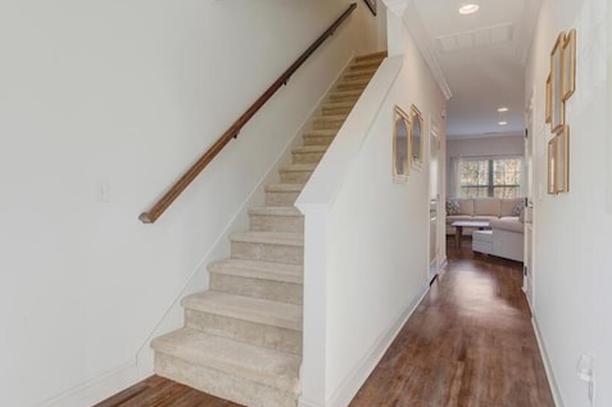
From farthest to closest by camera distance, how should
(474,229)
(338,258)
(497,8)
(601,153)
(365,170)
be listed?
(474,229) → (497,8) → (365,170) → (338,258) → (601,153)

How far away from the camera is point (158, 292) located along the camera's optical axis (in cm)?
227

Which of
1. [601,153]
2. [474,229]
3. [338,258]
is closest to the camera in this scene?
[601,153]

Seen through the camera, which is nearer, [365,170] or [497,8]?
[365,170]

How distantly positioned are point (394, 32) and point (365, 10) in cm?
336

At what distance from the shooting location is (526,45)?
3601mm

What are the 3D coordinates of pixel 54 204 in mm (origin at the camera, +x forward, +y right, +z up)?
(1712, -1167, -5)

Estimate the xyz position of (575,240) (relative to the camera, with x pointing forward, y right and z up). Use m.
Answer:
(1.67, 1.17, -0.16)

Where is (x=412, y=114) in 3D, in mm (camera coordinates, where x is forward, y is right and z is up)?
(3394, 951, 797)

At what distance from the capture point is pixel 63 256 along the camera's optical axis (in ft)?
5.77

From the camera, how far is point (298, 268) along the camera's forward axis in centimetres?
247

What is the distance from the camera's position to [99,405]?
1891 millimetres

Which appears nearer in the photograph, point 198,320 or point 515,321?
point 198,320

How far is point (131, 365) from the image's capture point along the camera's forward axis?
2.09 metres

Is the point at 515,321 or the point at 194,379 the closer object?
the point at 194,379

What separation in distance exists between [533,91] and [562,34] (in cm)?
156

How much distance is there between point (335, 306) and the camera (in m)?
1.84

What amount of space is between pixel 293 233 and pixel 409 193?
1200 mm

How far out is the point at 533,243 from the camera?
3.29m

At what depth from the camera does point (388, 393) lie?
2.08m

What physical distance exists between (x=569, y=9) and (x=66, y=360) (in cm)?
289

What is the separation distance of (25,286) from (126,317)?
1.88ft

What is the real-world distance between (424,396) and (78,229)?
1992 millimetres
